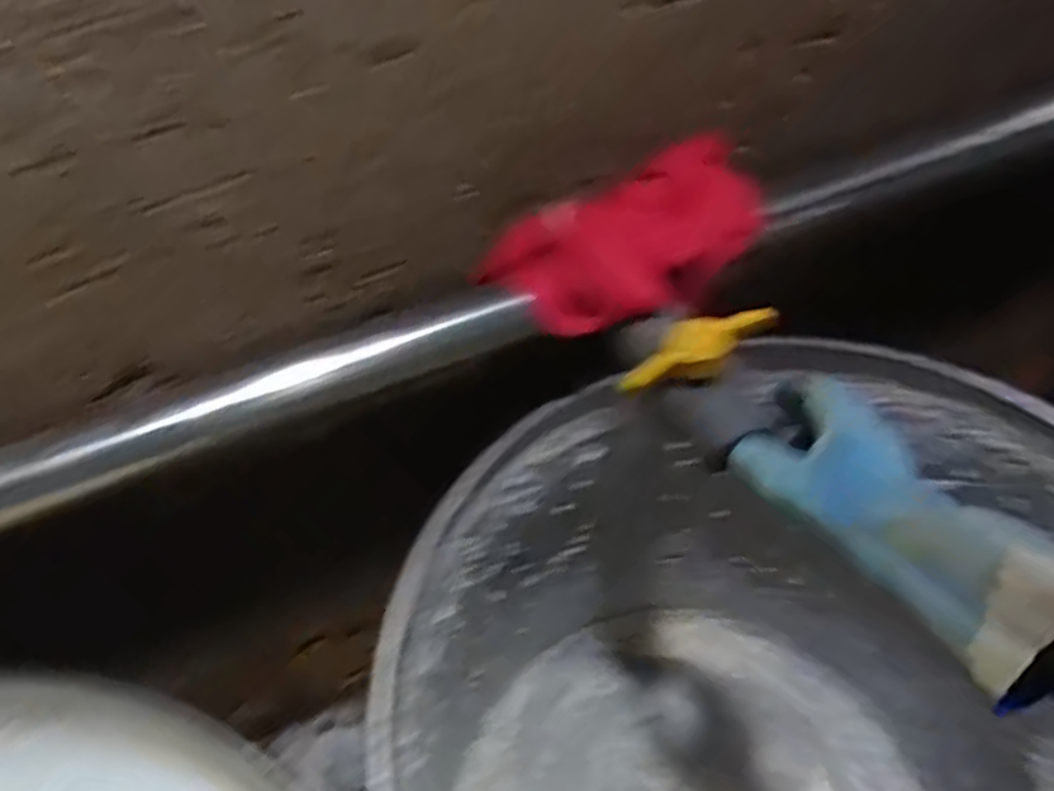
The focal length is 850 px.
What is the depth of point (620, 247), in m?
0.703
